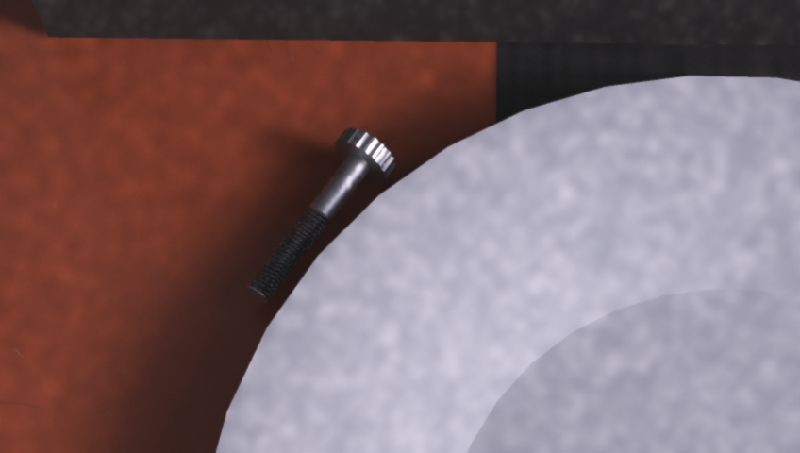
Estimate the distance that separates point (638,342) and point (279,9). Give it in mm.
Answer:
114
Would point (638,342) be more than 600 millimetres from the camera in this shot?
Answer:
no
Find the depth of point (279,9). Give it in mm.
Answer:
328
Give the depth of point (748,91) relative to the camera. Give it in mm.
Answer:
314
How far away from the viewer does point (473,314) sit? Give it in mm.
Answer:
297
